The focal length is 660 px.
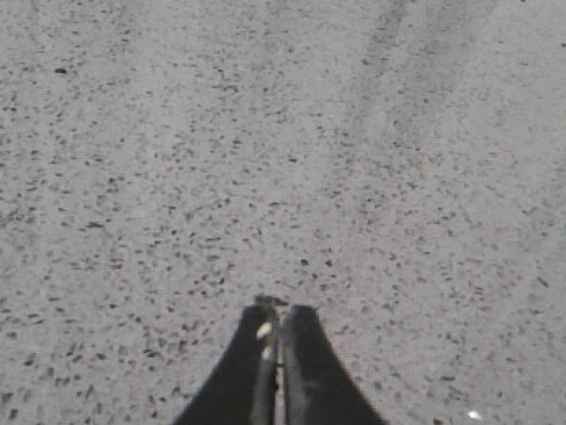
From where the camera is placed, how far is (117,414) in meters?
0.15

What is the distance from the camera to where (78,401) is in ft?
0.49

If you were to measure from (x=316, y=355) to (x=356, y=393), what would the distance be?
0.033ft

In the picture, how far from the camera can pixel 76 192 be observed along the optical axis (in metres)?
0.20

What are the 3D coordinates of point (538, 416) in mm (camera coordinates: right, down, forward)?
(65, 52, 174)

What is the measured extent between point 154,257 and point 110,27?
0.14 meters

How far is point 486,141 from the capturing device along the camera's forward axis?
0.28 metres

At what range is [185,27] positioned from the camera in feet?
0.97

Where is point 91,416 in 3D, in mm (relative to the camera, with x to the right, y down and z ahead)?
(-41, 44, 148)

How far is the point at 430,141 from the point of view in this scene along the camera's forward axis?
0.876 feet

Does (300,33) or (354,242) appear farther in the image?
(300,33)

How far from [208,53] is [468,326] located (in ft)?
0.52

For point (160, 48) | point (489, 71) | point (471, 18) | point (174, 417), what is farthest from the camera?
point (471, 18)

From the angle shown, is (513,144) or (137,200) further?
(513,144)

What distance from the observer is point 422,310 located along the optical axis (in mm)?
194

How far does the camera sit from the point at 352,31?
33.1cm

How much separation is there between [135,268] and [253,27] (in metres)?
0.17

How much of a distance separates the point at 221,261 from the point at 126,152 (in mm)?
56

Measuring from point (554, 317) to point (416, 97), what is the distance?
124 millimetres

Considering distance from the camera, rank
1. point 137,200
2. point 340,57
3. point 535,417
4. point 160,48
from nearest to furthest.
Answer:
point 535,417 < point 137,200 < point 160,48 < point 340,57

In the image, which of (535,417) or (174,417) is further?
(535,417)

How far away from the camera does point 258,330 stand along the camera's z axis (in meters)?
0.10

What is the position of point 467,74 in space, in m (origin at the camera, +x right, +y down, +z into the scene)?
(0.091, -0.068, 0.323)
